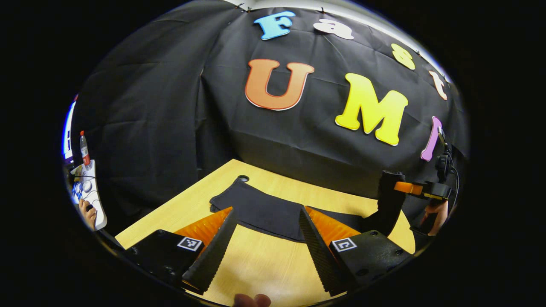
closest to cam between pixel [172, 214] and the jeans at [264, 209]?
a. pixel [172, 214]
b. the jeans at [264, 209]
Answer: a
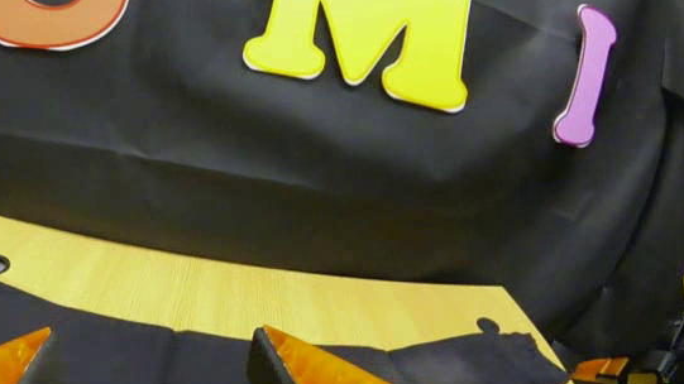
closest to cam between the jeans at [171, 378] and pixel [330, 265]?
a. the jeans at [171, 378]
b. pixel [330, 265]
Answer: a
